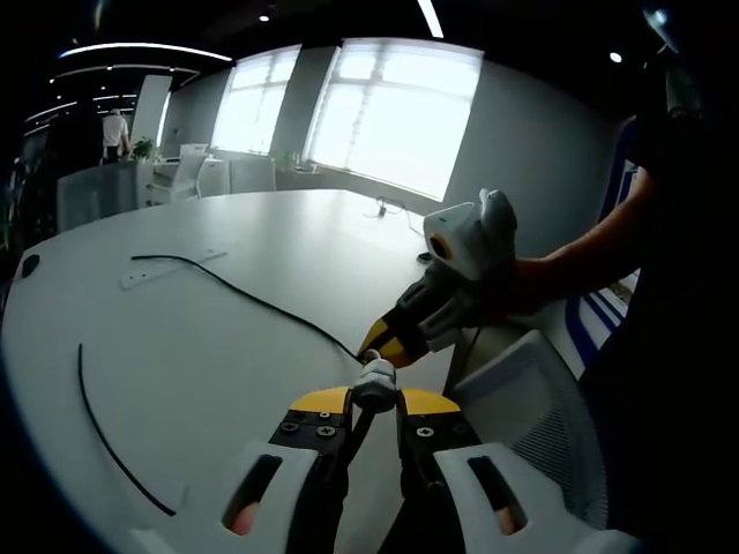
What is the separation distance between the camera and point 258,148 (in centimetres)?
318.7

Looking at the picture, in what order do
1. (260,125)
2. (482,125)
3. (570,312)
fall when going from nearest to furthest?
1. (570,312)
2. (482,125)
3. (260,125)

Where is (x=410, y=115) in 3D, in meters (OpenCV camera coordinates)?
(0.401, -1.790, 2.218)

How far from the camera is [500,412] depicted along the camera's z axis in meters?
0.266

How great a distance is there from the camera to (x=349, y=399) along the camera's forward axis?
0.097m

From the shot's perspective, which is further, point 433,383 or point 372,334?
point 433,383

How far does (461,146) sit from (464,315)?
234.8cm

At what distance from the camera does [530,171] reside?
176.3 cm

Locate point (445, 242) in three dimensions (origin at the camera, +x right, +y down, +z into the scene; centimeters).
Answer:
(6.0, -3.1, 19.9)

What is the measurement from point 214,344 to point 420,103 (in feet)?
9.251

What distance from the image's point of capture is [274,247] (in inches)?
25.83

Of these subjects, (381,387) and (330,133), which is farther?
(330,133)

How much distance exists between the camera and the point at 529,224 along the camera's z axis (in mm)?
1924

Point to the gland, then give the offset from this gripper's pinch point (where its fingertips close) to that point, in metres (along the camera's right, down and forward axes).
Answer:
[375,382], offset (-0.003, -0.012, -0.010)

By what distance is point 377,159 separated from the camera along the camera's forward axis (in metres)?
2.540

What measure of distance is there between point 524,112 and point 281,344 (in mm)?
2619

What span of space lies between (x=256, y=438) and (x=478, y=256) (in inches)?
11.47

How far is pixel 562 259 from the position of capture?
0.726 feet
